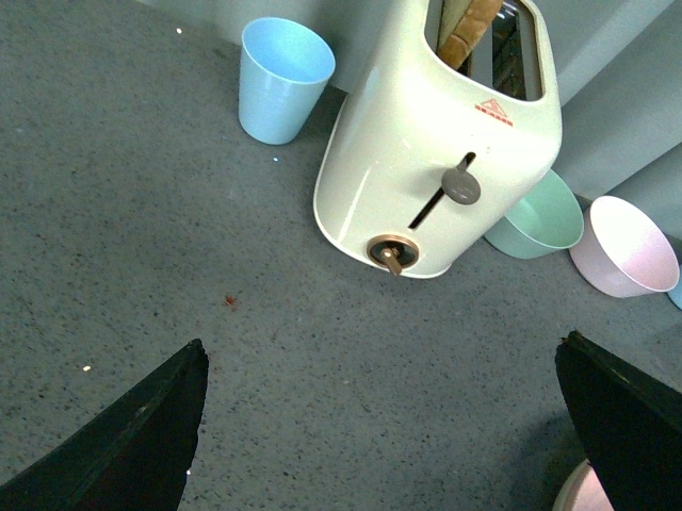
Say the depth of pixel (x=484, y=22). (in cm)
25.7 cm.
Need depth of pixel (x=16, y=247) from the camera. (in cm)
27.9 cm.
Let me know the depth of pixel (x=50, y=446). (in cm)
23.2 cm.
